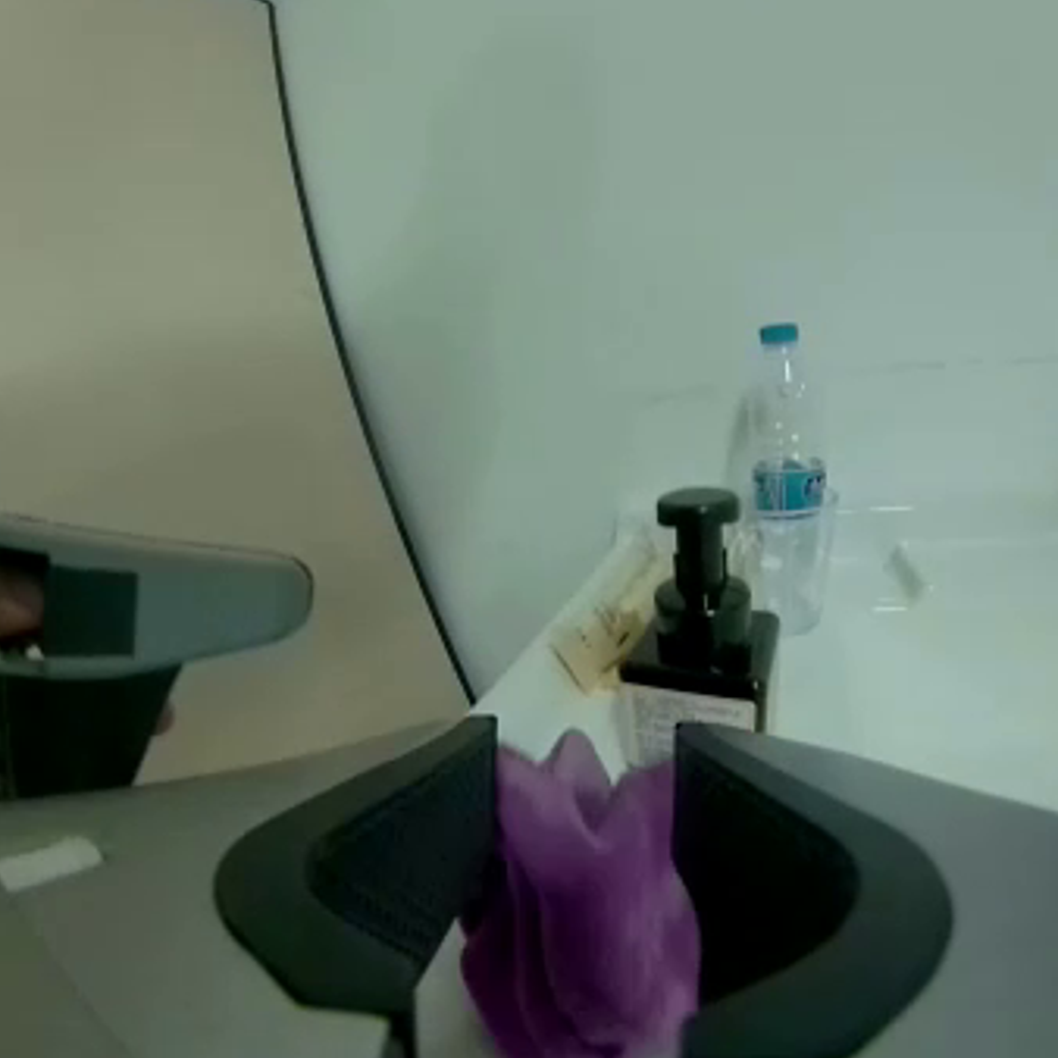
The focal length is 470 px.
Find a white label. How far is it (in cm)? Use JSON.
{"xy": [652, 708], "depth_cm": 20.9}
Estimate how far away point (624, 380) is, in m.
0.493
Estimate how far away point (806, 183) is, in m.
0.378
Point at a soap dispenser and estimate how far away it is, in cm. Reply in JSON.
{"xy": [702, 662], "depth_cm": 20.3}
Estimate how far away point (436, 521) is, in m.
0.630
